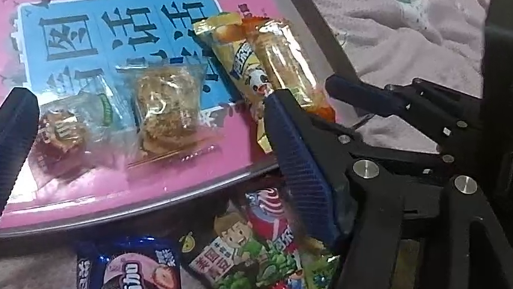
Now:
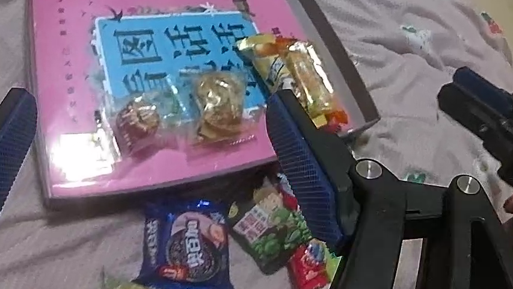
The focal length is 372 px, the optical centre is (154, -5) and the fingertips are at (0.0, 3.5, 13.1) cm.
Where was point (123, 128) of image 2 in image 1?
[39, 146]
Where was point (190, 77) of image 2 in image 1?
[130, 74]
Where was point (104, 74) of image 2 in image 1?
[24, 75]
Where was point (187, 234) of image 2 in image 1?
[126, 280]
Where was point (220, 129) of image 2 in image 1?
[167, 143]
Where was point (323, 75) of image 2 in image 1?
[302, 62]
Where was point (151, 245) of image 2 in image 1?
out of view
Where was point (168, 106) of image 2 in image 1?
[99, 115]
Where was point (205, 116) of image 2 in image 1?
[146, 126]
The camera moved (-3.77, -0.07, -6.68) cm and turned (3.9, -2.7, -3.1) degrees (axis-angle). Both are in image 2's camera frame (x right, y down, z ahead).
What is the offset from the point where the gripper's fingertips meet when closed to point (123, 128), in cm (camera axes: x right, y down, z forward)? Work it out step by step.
Match in image 1: (39, 146)
Lens distortion: too large to triangulate
Depth: about 24.8 cm
Right of the camera: about -2.2 cm
Down from the camera: about 9.3 cm
Offset = (right, down, depth) - fingertips = (-2.2, 9.3, 24.8) - (0.0, 3.5, 13.1) = (-2.2, 5.8, 11.7) cm
Would closing now pinch that exact spot? no
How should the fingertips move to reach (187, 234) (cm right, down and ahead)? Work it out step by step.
Match in image 1: (126, 280)
Lens distortion: too large to triangulate
Depth: about 20.8 cm
Right of the camera: about 2.2 cm
Down from the camera: about 15.7 cm
Offset = (right, down, depth) - fingertips = (2.2, 15.7, 20.8) - (0.0, 3.5, 13.1) = (2.2, 12.2, 7.7) cm
Would closing now pinch that exact spot? no
